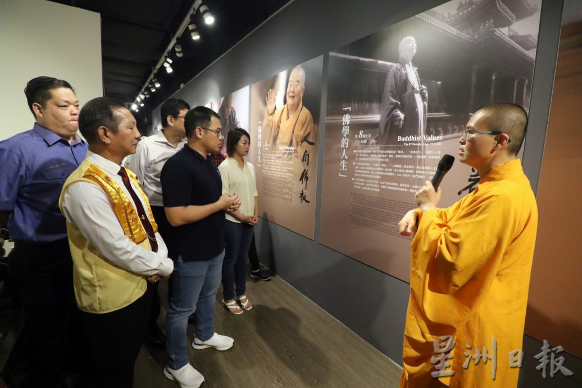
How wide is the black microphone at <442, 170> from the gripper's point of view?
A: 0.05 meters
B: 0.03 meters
A
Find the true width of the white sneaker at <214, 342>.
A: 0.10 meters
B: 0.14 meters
A
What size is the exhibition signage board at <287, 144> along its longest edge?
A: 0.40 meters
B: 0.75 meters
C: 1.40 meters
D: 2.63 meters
C
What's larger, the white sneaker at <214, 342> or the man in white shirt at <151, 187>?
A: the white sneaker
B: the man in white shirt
B
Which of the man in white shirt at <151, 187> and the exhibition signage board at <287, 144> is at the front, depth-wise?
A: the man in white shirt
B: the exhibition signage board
A
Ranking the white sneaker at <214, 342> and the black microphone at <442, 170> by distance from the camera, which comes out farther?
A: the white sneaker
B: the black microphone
A
